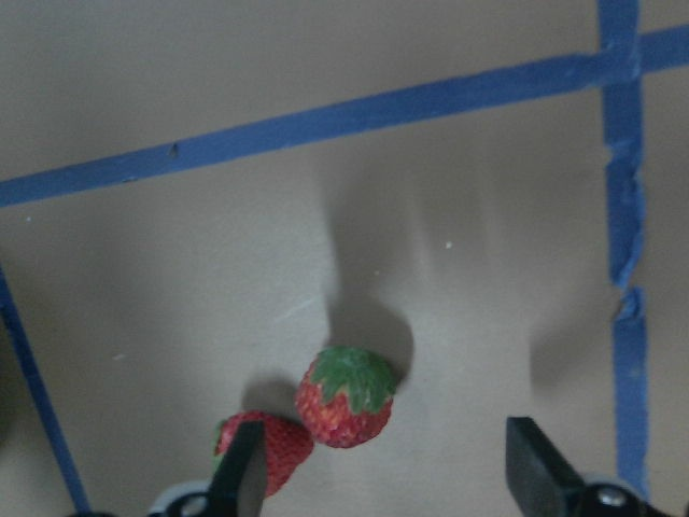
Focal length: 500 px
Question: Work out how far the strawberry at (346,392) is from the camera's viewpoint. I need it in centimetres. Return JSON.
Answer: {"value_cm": 15.2}

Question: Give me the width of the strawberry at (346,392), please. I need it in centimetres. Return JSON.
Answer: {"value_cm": 3.1}

